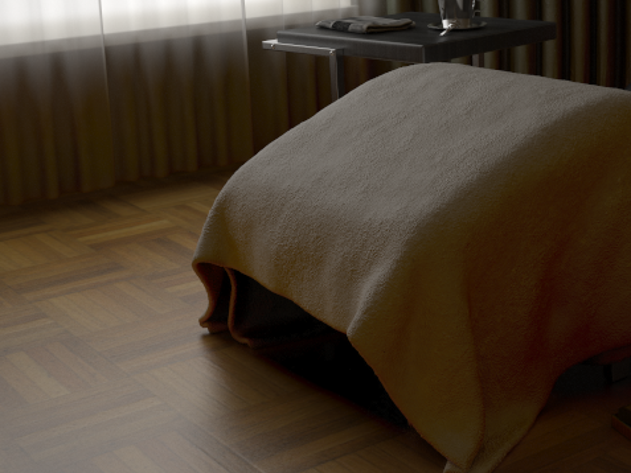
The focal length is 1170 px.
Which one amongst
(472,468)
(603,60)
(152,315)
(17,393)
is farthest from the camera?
(603,60)

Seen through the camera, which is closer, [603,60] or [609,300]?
[609,300]

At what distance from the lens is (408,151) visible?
6.56 ft

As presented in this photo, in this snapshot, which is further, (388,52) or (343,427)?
(388,52)

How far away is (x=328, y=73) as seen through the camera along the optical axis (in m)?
3.83

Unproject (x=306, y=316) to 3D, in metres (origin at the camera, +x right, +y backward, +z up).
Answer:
(-0.02, -2.36, -0.16)

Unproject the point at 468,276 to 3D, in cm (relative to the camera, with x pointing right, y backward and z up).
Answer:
(24, -182, -6)

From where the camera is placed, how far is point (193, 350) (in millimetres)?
2329

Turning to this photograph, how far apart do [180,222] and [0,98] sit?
60 centimetres

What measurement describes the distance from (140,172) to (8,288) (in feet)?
2.86

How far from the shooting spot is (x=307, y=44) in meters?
2.90

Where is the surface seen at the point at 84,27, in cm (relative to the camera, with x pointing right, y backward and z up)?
(-65, -332, 59)

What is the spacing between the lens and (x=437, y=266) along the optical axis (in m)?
1.78

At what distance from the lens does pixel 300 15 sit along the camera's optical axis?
146 inches

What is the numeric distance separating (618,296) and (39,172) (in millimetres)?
1917

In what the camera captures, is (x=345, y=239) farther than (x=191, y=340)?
No

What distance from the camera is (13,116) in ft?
10.7

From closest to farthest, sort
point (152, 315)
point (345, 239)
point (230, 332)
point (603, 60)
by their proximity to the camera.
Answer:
point (345, 239) < point (230, 332) < point (152, 315) < point (603, 60)

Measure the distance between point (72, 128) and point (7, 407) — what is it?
141cm

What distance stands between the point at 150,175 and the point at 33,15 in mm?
610

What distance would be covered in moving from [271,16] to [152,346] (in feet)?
5.20

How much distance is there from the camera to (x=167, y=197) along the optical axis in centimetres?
347

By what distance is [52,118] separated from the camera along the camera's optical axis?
131 inches
